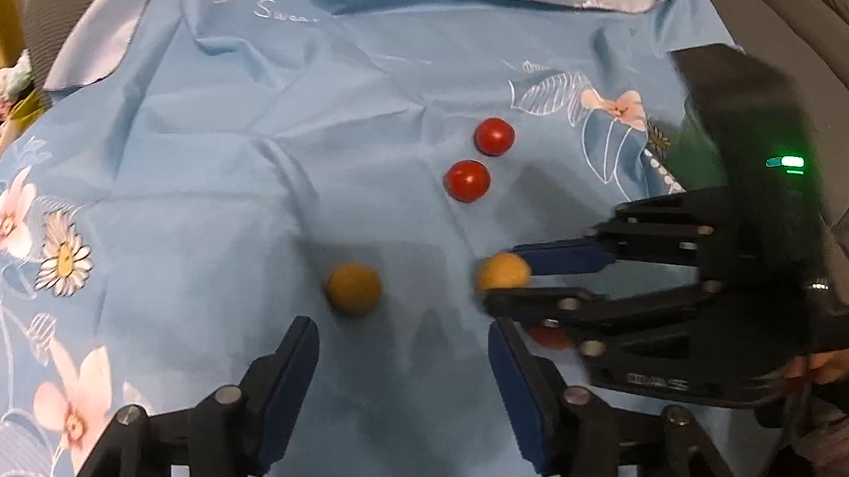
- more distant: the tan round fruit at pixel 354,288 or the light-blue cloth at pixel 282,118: the light-blue cloth
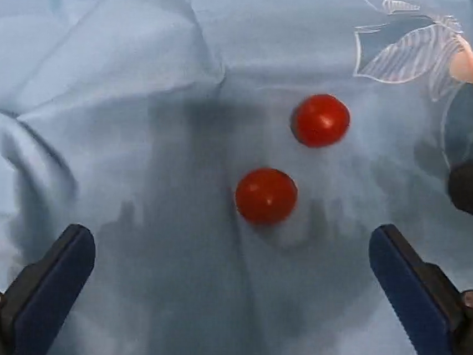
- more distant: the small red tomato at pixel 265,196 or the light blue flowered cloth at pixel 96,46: the light blue flowered cloth
